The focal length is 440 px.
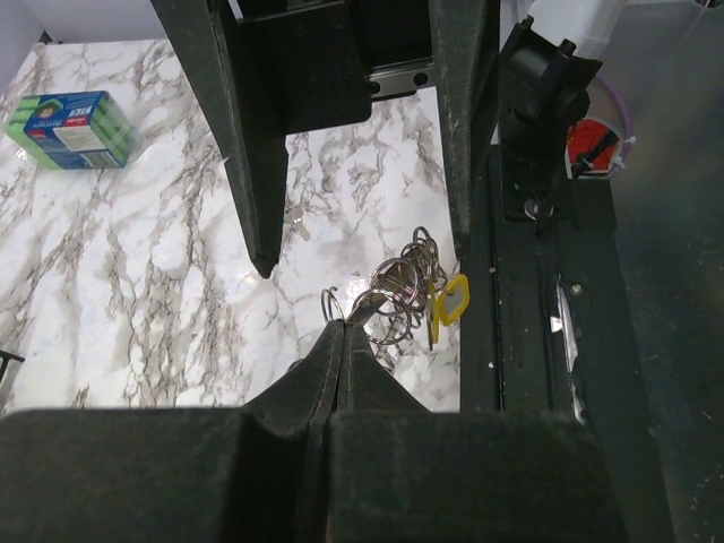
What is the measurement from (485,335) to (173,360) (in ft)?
1.043

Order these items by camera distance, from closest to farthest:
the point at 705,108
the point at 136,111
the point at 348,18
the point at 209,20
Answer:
the point at 209,20 → the point at 348,18 → the point at 705,108 → the point at 136,111

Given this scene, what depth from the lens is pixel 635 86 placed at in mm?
547

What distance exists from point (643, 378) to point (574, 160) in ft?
0.848

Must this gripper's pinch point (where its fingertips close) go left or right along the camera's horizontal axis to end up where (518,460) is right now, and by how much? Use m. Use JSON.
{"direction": "right", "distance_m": 0.017}

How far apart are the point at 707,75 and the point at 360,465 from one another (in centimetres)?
71.1

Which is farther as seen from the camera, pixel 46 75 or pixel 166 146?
pixel 46 75

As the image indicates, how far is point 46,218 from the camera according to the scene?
563mm

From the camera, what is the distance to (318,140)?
0.569 meters

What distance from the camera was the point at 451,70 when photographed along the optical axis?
0.125 metres

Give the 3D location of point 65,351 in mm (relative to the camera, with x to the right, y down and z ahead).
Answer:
(-325, 80, 474)

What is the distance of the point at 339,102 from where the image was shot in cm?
18.4

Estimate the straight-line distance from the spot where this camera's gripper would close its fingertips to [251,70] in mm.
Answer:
98

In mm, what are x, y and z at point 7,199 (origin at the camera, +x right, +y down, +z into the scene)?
(-480, -104, 587)

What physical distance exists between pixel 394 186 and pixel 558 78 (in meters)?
0.205

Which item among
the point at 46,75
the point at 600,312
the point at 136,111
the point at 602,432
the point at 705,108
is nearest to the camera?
the point at 602,432

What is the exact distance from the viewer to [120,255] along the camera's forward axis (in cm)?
52.4

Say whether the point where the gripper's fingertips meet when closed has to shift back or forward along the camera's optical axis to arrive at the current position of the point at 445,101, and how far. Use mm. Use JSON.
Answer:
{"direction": "back", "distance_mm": 22}

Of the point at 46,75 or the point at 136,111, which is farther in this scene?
the point at 46,75

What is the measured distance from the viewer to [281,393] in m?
0.087

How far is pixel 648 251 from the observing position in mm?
447

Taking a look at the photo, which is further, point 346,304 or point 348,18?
point 346,304

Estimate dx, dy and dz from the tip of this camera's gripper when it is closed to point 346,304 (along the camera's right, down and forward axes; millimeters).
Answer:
(-13, 10, 312)

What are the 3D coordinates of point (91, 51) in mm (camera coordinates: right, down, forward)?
(-449, -369, 717)

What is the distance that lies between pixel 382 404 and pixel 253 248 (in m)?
0.079

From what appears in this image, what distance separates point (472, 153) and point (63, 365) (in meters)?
0.505

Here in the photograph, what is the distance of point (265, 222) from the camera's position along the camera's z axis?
0.147 m
